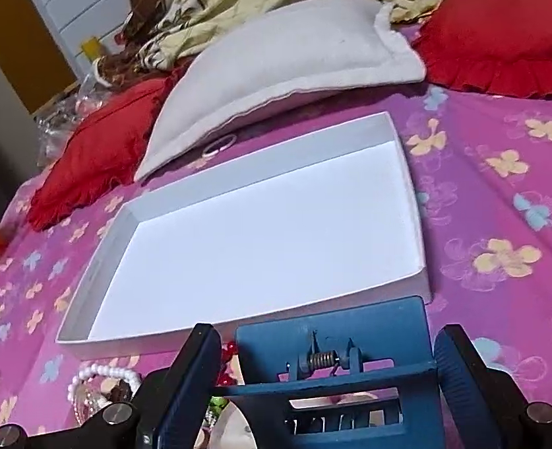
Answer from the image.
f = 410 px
[request] What distance separates the spot at pixel (210, 173) from the camera, in m?
[reply] 0.452
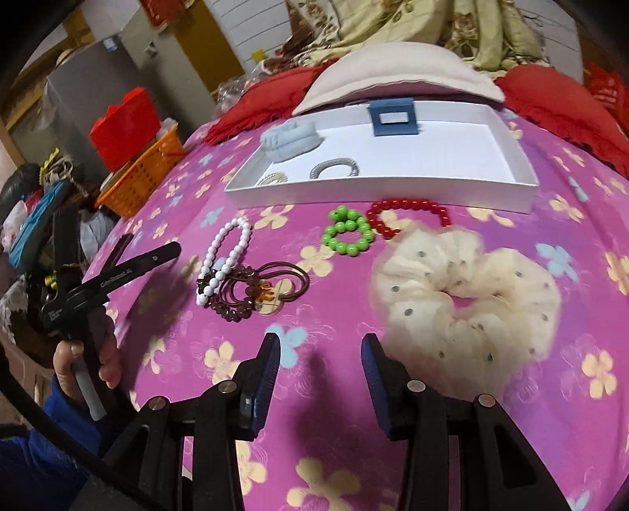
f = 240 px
[request] What distance separates the spot at pixel (412, 322) from the camera, in m?
[reply] 0.112
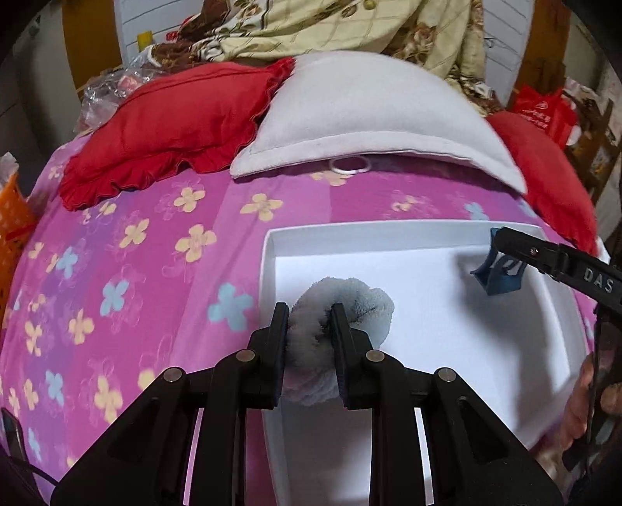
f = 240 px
[request] What distance separates the spot at pixel (472, 102) from the camera, in m?
[reply] 0.595
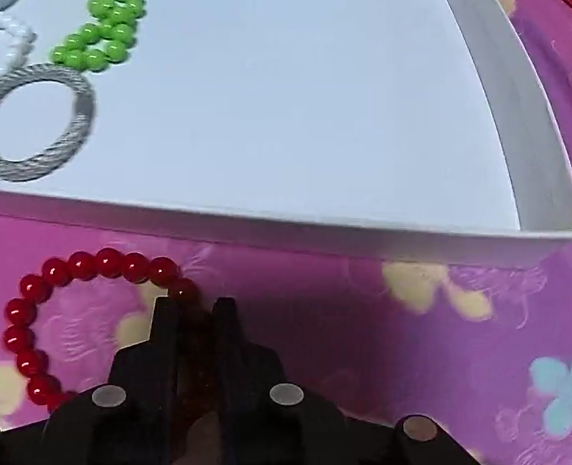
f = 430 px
[request] What distance separates the spot at pixel (370, 183) from the camera, in m?
[reply] 0.160
